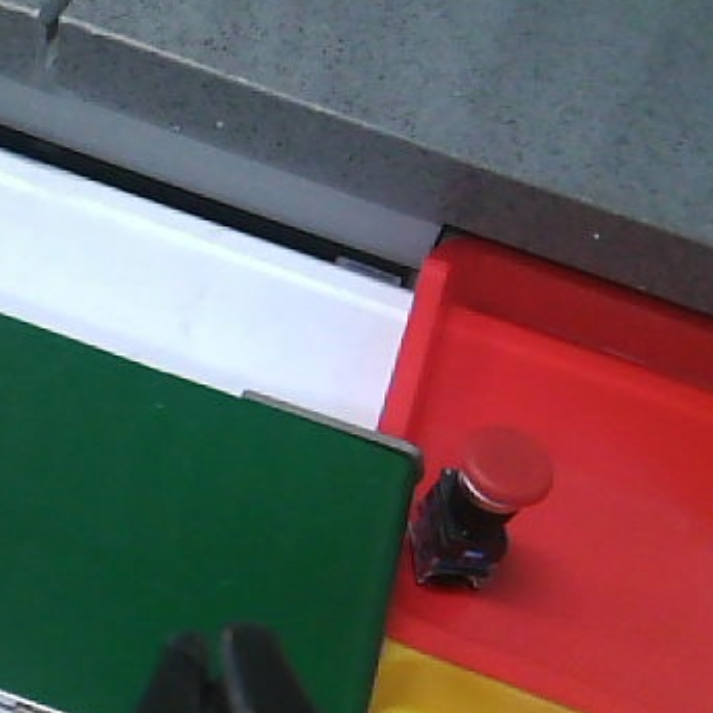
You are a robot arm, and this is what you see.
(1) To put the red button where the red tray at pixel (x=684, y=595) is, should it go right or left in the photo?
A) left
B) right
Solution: B) right
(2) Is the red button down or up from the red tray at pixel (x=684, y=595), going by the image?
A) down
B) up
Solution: B) up
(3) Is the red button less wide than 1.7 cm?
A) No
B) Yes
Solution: A) No
